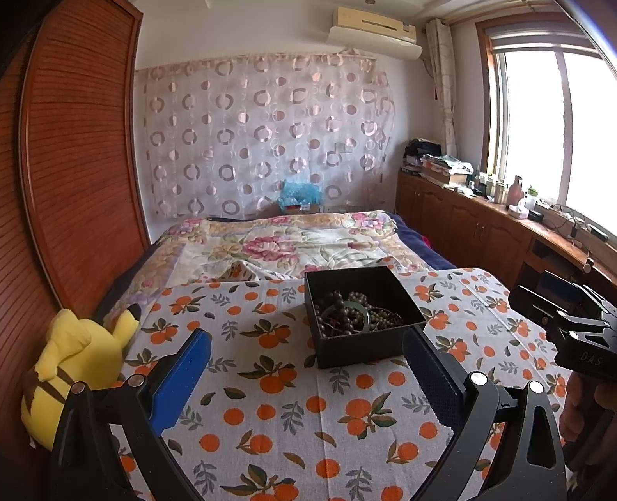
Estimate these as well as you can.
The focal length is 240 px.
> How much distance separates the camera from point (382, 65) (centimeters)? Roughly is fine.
About 168 centimeters
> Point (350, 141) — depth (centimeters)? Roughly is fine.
About 199 centimeters
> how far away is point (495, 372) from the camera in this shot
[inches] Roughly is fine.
About 9 inches
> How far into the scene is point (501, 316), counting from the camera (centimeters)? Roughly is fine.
About 31 centimeters
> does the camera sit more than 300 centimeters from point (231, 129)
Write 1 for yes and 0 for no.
0
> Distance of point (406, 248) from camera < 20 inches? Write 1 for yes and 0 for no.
0
